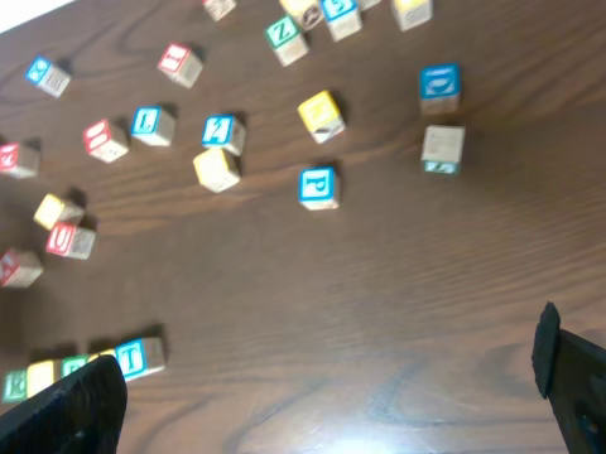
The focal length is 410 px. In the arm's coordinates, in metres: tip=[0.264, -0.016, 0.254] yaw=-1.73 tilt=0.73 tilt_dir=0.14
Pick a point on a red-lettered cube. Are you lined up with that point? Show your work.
Red-lettered cube: at (105, 139)
Going straight down, the gripper lands at: (402, 346)
Gap right in the picture ≈ -0.300 m
Gap up in the picture ≈ 0.211 m
Picture right, in the arm's axes = (cos(yaw), sin(yaw)) = (cos(-1.73), sin(-1.73)) = (-0.159, -0.987)
Picture up, in the arm's axes = (-sin(yaw), cos(yaw)) = (0.987, -0.159)
Move = gap right × picture right + gap up × picture up = -0.300 × (-0.159, -0.987) + 0.211 × (0.987, -0.159) = (0.256, 0.263) m
New position = tip + move = (0.264, -0.016) + (0.256, 0.263) = (0.520, 0.247) m
Length of the move = √(0.256² + 0.263²) = 0.367 m
Lined up (within 0.02 m)? 0.367 ≥ 0.02, so no
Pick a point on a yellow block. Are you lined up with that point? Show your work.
Yellow block: at (318, 111)
Going straight down, the gripper lands at: (402, 346)
Gap right in the picture ≈ -0.064 m
Gap up in the picture ≈ 0.208 m
Picture right, in the arm's axes = (cos(yaw), sin(yaw)) = (cos(-1.73), sin(-1.73)) = (-0.159, -0.987)
Picture up, in the arm's axes = (-sin(yaw), cos(yaw)) = (0.987, -0.159)
Move = gap right × picture right + gap up × picture up = -0.064 × (-0.159, -0.987) + 0.208 × (0.987, -0.159) = (0.215, 0.030) m
New position = tip + move = (0.264, -0.016) + (0.215, 0.030) = (0.479, 0.014) m
Length of the move = √(0.215² + 0.030²) = 0.217 m
Lined up (within 0.02 m)? 0.217 ≥ 0.02, so no
